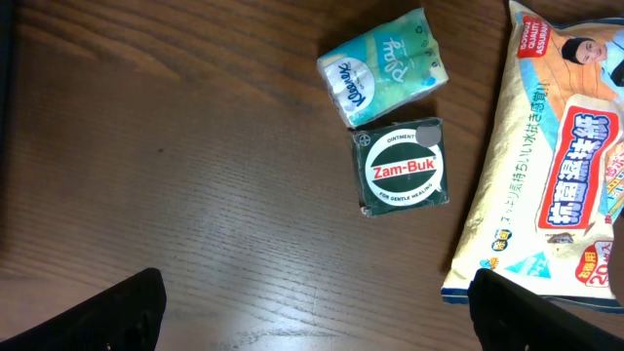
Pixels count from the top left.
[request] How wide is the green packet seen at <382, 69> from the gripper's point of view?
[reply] 5.1 cm
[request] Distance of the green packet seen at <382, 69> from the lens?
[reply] 20.3 cm
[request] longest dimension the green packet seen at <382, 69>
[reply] 7.6 cm
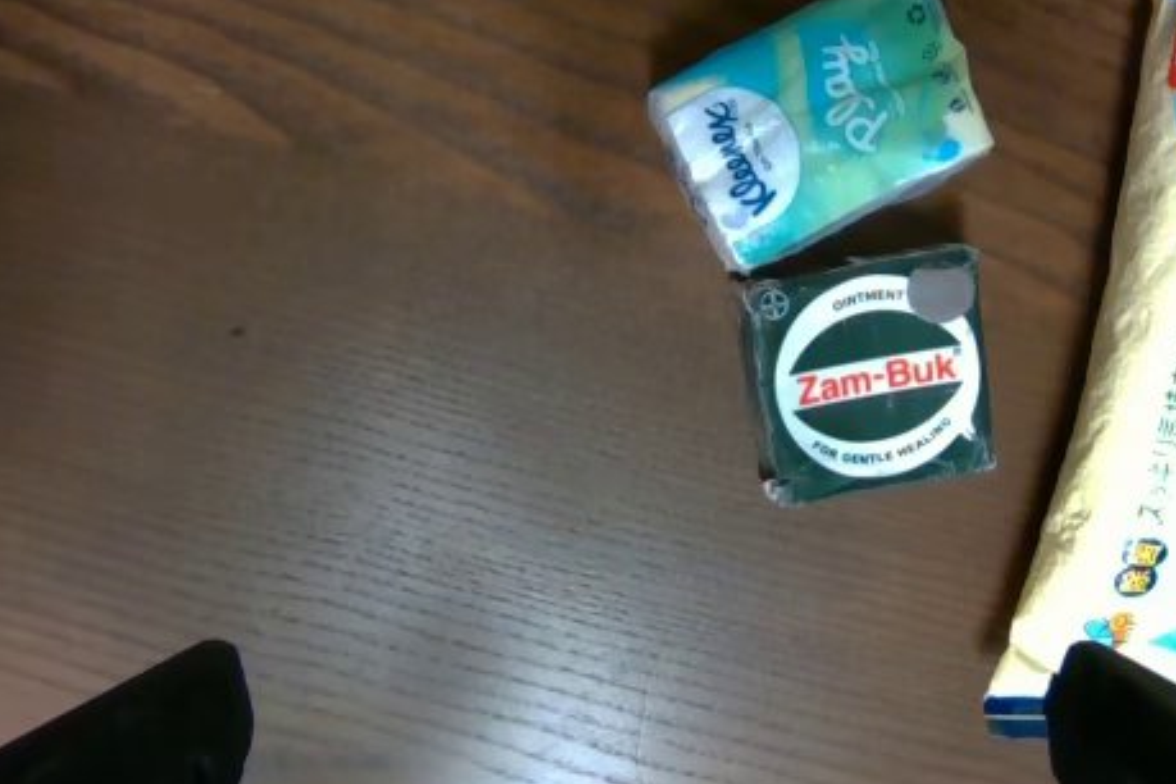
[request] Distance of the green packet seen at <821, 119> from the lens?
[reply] 20.3 cm
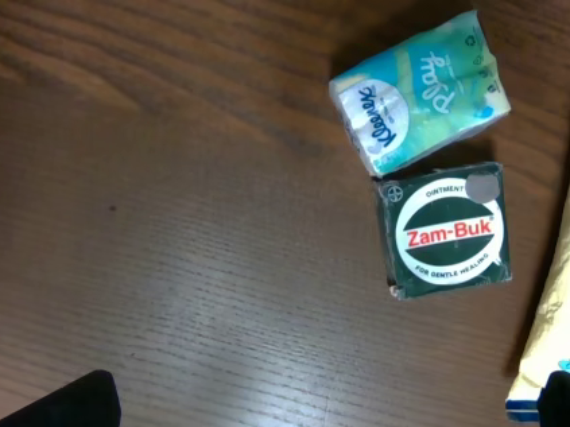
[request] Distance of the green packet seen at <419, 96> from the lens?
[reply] 20.3 cm
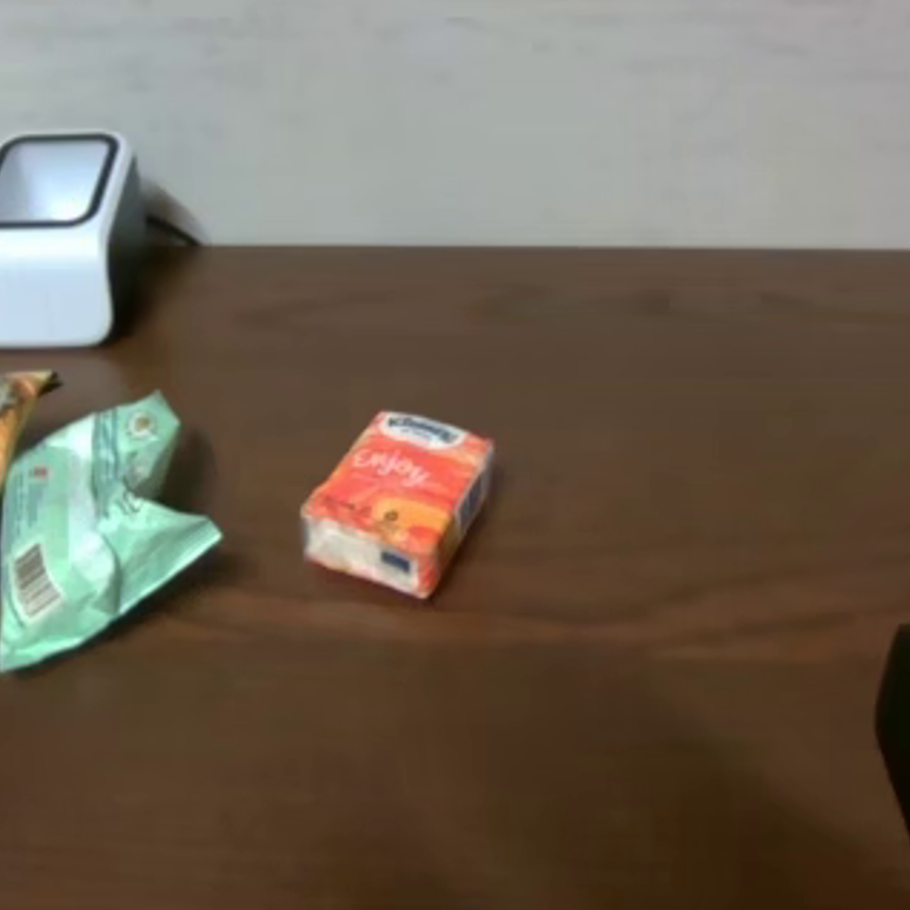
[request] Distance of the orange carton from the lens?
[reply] 33.0 cm
